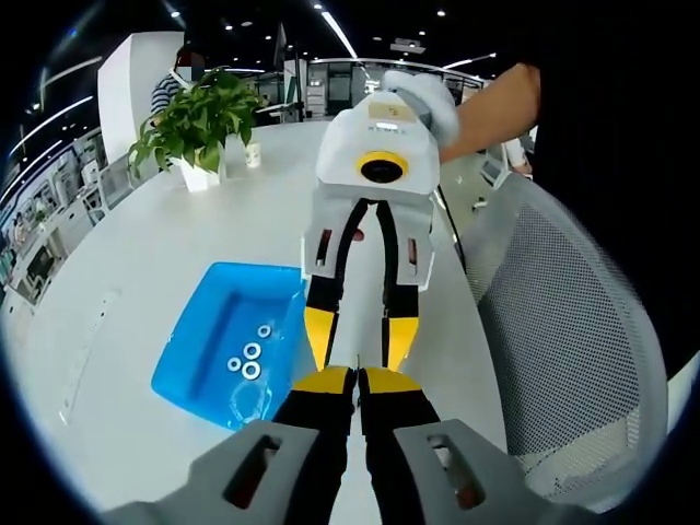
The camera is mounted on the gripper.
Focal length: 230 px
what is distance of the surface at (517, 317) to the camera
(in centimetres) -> 22.7 centimetres
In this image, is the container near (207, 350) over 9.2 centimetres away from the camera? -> yes
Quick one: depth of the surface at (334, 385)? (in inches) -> 3.5 inches
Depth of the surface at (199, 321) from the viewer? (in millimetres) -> 204 millimetres
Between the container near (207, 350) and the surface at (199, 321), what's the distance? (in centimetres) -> 3.4 centimetres
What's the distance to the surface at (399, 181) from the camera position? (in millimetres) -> 128 millimetres
